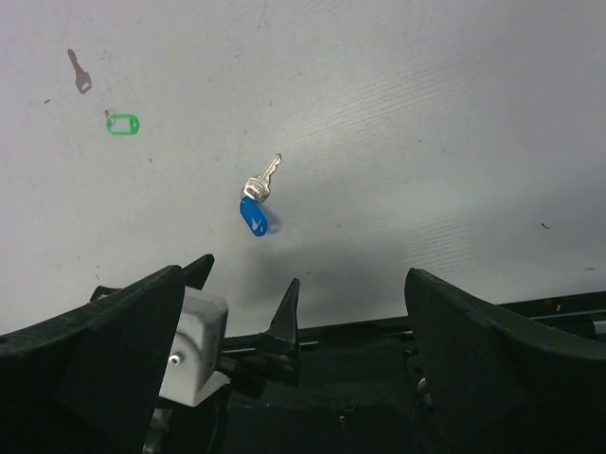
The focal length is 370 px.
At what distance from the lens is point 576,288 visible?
0.901 feet

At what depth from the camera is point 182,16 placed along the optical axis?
1.198 ft

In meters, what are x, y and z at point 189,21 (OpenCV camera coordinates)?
(-0.109, -0.201, 0.363)

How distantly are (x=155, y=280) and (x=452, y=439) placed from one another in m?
0.101

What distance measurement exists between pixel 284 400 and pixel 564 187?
1.112 ft

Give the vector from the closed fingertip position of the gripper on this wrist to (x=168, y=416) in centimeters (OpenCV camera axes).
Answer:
(-7.6, 9.5, 7.0)

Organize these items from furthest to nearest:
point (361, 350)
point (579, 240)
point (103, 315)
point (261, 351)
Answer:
point (361, 350), point (579, 240), point (261, 351), point (103, 315)

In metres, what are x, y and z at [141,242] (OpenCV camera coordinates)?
(-0.196, 0.021, 0.457)

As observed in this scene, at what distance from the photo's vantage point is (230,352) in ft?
1.426

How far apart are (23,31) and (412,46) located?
1.584 ft

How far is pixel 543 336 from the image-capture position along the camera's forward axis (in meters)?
0.078

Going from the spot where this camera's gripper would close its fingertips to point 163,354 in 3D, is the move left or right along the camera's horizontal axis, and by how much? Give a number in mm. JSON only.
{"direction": "left", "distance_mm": 44}

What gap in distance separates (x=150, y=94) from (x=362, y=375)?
1.213 ft

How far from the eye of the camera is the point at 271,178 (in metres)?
0.362

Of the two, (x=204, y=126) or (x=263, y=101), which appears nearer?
(x=263, y=101)

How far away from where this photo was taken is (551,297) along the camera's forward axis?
284 millimetres

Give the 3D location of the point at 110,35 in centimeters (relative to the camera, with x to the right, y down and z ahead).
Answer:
(-21.1, -21.1, 40.8)

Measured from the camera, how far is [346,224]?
341 mm

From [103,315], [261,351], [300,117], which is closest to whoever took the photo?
[103,315]

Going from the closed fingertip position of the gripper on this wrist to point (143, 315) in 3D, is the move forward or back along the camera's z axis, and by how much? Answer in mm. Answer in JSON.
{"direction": "back", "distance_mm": 40}

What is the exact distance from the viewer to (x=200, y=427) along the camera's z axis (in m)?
0.227

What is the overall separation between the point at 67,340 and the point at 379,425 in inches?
14.35

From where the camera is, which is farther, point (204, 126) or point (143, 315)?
point (204, 126)

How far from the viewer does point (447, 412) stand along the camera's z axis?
0.107 metres

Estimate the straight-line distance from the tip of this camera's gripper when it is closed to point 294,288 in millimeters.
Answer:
166

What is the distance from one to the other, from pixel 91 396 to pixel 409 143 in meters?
0.279

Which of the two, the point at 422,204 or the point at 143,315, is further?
the point at 422,204
